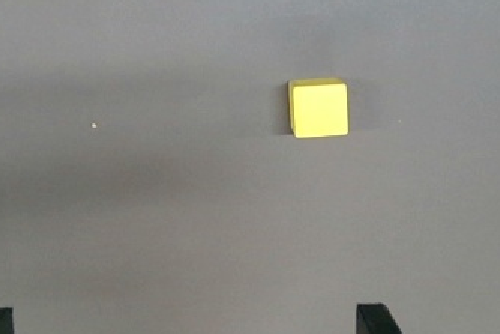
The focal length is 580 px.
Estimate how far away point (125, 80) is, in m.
0.59
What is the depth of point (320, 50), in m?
0.58
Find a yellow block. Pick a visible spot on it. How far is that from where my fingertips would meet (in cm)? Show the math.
Where the fingertips would meet: pixel (186, 316), depth ≈ 16.4 cm
Yellow block: pixel (319, 101), depth ≈ 54.3 cm
Forward = object depth - fingertip depth = 54.3 - 16.4 = 37.9 cm
Right of the fingertips ≈ 9.9 cm
Down from the fingertips ≈ -6.3 cm
Distance = √(forward² + right² + down²) = √(37.9² + 9.9² + (-6.3)²) = 39.7 cm
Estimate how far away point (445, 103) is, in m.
0.59
